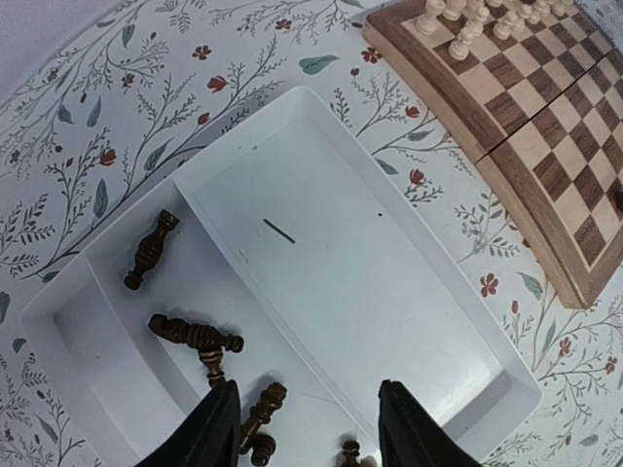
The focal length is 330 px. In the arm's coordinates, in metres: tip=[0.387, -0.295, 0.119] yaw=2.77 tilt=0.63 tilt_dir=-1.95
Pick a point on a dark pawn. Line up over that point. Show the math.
Dark pawn: at (148, 255)
Where the gripper would land: (309, 343)
Offset right in the picture ≈ -0.106 m
Offset up in the picture ≈ 0.054 m
Picture right, in the arm's axes = (cos(yaw), sin(yaw)) = (cos(2.77), sin(2.77)) = (-0.932, 0.363)
Picture up, in the arm's axes = (-sin(yaw), cos(yaw)) = (-0.363, -0.932)
Move = offset right × picture right + offset up × picture up = -0.106 × (-0.932, 0.363) + 0.054 × (-0.363, -0.932) = (0.079, -0.089) m
Target = tip + move = (0.387, -0.295) + (0.079, -0.089) = (0.466, -0.384) m
Length of the move = √(0.079² + (-0.089)²) = 0.119 m
Lined up before the move (within 0.02 m)? 0.119 ≥ 0.02, so no
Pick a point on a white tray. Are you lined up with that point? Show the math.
White tray: at (341, 310)
Where the gripper would land: (309, 343)
Offset right in the picture ≈ 0.020 m
Offset up in the picture ≈ 0.021 m
Picture right, in the arm's axes = (cos(yaw), sin(yaw)) = (cos(2.77), sin(2.77)) = (-0.932, 0.363)
Picture up, in the arm's axes = (-sin(yaw), cos(yaw)) = (-0.363, -0.932)
Move = offset right × picture right + offset up × picture up = 0.020 × (-0.932, 0.363) + 0.021 × (-0.363, -0.932) = (-0.026, -0.012) m
Target = tip + move = (0.387, -0.295) + (-0.026, -0.012) = (0.361, -0.307) m
Length of the move = √((-0.026)² + (-0.012)²) = 0.029 m
Lined up (within 0.02 m)? 0.029 ≥ 0.02, so no
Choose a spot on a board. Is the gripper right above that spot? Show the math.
Board: at (535, 91)
Where the gripper would land: (309, 343)
Offset right in the picture ≈ 0.184 m
Offset up in the picture ≈ 0.182 m
Picture right, in the arm's axes = (cos(yaw), sin(yaw)) = (cos(2.77), sin(2.77)) = (-0.932, 0.363)
Picture up, in the arm's axes = (-sin(yaw), cos(yaw)) = (-0.363, -0.932)
Move = offset right × picture right + offset up × picture up = 0.184 × (-0.932, 0.363) + 0.182 × (-0.363, -0.932) = (-0.238, -0.103) m
Target = tip + move = (0.387, -0.295) + (-0.238, -0.103) = (0.149, -0.398) m
Length of the move = √((-0.238)² + (-0.103)²) = 0.259 m
Lined up (within 0.02 m)? 0.259 ≥ 0.02, so no
